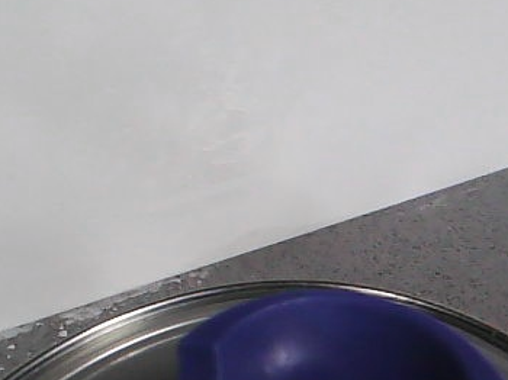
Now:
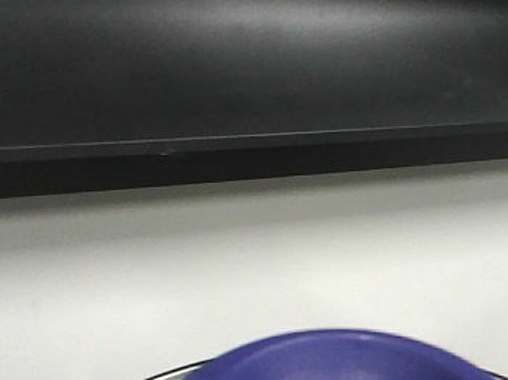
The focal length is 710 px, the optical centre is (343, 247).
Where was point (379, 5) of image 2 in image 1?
out of view
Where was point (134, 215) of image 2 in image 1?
out of view
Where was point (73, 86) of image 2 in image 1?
out of view
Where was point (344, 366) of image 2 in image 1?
moved
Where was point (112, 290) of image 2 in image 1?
out of view
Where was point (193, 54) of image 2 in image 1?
out of view
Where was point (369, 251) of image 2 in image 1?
out of view
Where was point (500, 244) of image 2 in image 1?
out of view
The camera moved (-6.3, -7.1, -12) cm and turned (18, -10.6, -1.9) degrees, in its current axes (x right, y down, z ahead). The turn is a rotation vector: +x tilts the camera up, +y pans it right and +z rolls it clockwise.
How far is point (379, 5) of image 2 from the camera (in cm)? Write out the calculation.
In image 1: out of view, so can't triangulate
Estimated depth ≈ 37.4 cm
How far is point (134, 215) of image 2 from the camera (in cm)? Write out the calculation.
In image 1: out of view, so can't triangulate
Estimated depth ≈ 37.9 cm
